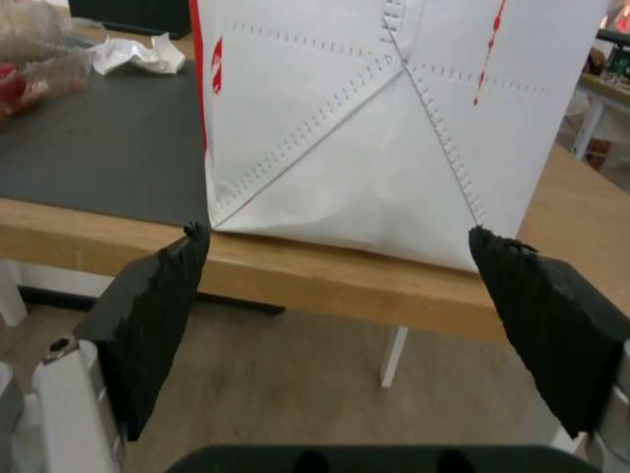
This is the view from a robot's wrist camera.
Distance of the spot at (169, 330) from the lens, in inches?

Roughly 3.9 inches from the viewpoint.

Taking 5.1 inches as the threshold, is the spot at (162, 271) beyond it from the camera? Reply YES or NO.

NO

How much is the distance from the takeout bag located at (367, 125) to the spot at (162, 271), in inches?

Roughly 5.1 inches in a straight line.

